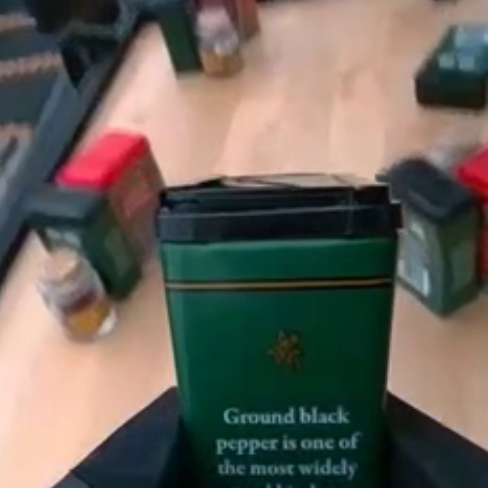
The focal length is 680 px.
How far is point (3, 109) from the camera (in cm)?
276.1
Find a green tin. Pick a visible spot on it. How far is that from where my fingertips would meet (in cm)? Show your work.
Where the fingertips would meet: pixel (275, 427), depth: about 11.0 cm
Green tin: pixel (279, 252), depth: about 8.0 cm
Ahead = object depth - fingertip depth = 8.0 - 11.0 = -3.0 cm
Right of the fingertips: about -0.2 cm
Down from the fingertips: about -2.6 cm
Straight-line distance = sqrt(ahead^2 + right^2 + down^2) = sqrt((-3.0)^2 + (-0.2)^2 + (-2.6)^2) = 4.0 cm
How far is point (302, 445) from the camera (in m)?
0.085
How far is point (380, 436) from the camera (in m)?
0.086
